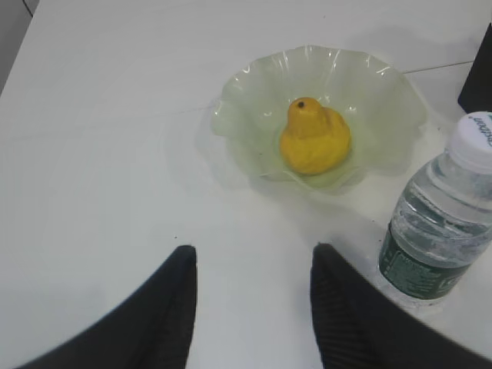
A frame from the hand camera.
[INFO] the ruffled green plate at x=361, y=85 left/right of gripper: right
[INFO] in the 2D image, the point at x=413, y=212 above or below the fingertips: above
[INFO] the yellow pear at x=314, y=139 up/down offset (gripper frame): 0.029 m down
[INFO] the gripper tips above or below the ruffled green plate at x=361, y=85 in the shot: below
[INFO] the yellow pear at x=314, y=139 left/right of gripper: right
